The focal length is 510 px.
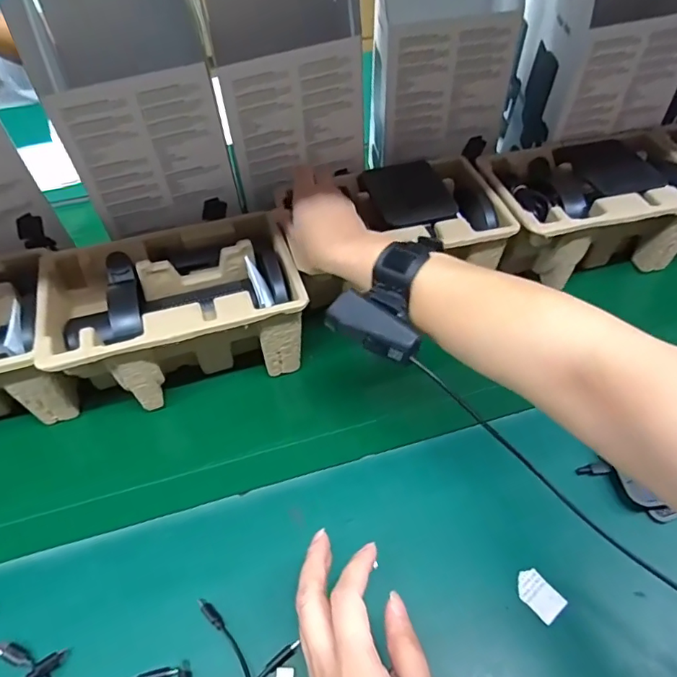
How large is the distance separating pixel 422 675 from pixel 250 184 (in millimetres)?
481

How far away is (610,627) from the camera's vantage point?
381 mm

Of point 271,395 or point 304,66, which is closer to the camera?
point 304,66

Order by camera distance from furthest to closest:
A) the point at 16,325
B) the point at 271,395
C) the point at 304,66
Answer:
the point at 271,395, the point at 304,66, the point at 16,325

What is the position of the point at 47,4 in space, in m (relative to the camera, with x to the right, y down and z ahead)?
(-0.279, -0.320, 0.488)

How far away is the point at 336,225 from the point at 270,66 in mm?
190

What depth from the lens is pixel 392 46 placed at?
54.3 cm

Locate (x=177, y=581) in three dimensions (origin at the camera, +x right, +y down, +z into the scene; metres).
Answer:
(-0.129, 0.194, 0.407)

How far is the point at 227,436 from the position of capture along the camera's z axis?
0.592m

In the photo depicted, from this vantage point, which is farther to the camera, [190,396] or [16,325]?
[190,396]

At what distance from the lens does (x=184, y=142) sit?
0.513 metres

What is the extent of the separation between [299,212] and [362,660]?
1.105ft

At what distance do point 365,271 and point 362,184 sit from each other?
20.3 centimetres

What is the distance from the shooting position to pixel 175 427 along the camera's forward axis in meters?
0.562

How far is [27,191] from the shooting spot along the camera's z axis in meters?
0.543

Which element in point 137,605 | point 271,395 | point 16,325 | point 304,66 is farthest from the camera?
point 271,395

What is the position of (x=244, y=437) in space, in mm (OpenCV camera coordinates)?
(-110, 116, 596)

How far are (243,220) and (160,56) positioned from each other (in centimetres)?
26.8

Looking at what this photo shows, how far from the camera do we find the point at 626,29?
508 mm

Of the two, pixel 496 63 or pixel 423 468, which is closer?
pixel 423 468

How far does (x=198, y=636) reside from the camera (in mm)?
374

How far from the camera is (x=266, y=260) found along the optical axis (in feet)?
1.609

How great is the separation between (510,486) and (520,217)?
260 millimetres
